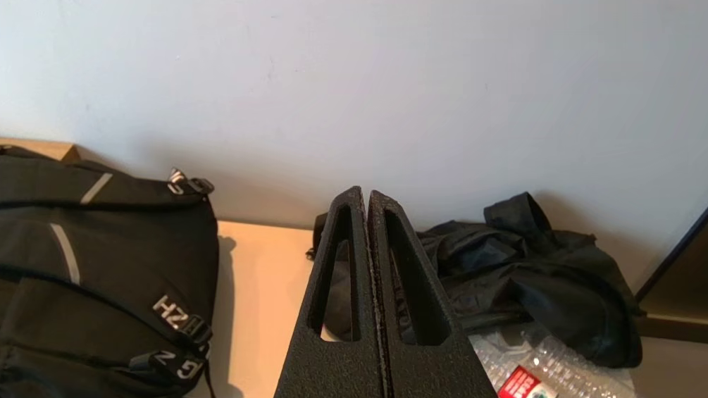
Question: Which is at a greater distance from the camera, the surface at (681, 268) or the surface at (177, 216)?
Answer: the surface at (681, 268)

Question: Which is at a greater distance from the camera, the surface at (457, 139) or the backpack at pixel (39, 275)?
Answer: the surface at (457, 139)

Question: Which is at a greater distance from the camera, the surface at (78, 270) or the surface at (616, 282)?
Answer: the surface at (616, 282)

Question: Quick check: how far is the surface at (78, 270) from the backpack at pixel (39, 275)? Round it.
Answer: 4 centimetres

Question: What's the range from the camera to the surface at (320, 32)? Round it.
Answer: 59 centimetres

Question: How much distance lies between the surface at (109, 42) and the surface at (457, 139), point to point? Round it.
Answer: 51 centimetres

